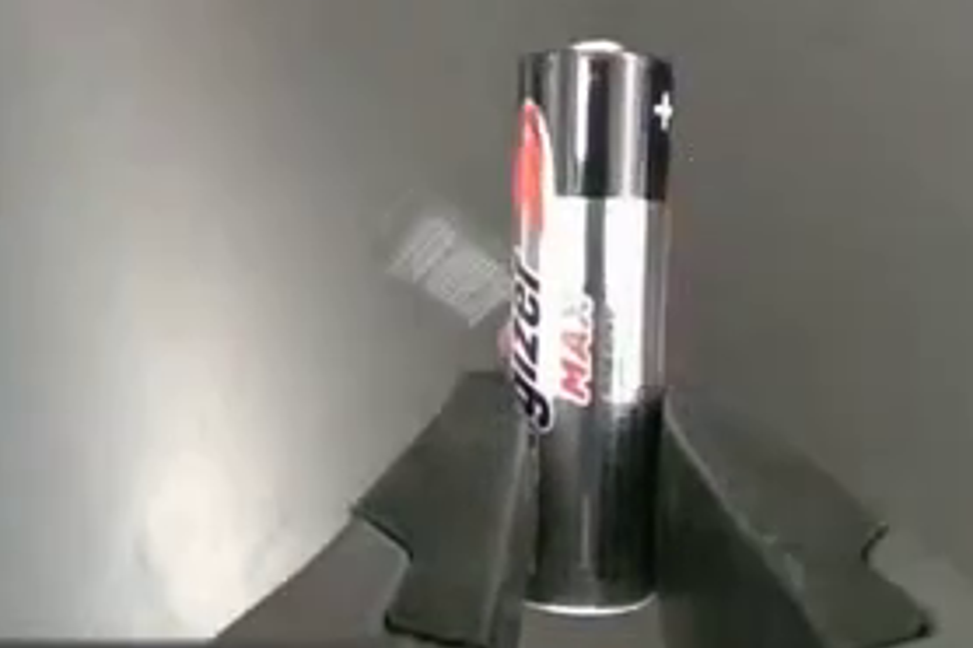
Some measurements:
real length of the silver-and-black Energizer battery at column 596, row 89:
5 centimetres
